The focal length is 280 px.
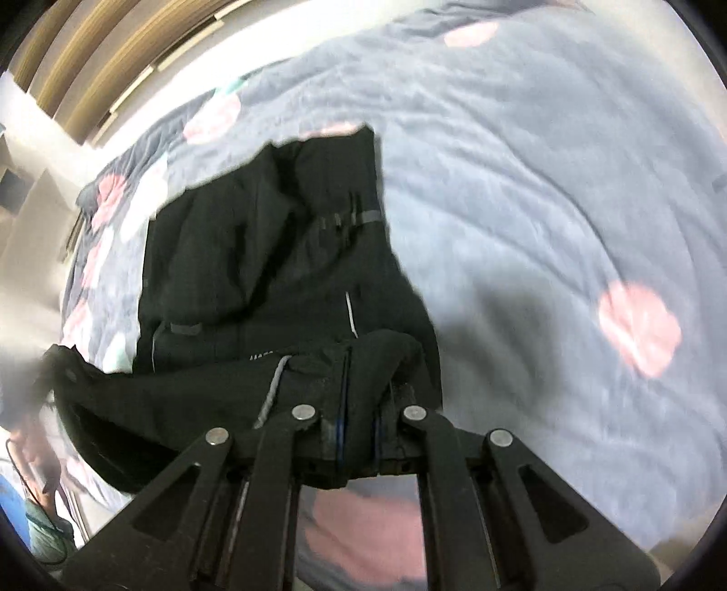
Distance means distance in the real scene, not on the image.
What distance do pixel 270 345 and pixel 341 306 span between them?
90 mm

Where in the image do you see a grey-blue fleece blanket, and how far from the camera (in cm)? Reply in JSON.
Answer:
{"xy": [523, 191], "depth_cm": 27.7}

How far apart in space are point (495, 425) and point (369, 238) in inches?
8.79

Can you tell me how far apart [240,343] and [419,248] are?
0.754 feet

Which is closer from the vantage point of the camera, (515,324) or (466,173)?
(515,324)

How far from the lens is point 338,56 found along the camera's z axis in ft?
1.528

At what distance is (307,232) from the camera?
0.305 meters

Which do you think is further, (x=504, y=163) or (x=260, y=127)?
(x=260, y=127)

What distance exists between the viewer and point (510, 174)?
0.943ft

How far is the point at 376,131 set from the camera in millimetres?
381

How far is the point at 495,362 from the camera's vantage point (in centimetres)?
23.0

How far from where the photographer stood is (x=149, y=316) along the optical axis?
32.8 cm

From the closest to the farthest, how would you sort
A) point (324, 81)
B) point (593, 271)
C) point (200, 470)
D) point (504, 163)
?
point (200, 470) < point (593, 271) < point (504, 163) < point (324, 81)

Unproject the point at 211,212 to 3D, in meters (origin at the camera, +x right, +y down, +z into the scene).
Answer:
(-0.197, -0.102, 0.317)

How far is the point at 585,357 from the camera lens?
0.196 metres

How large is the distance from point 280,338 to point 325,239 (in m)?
0.117

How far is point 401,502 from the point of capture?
0.204m

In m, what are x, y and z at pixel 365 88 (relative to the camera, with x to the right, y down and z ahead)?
(0.005, -0.377, 0.422)
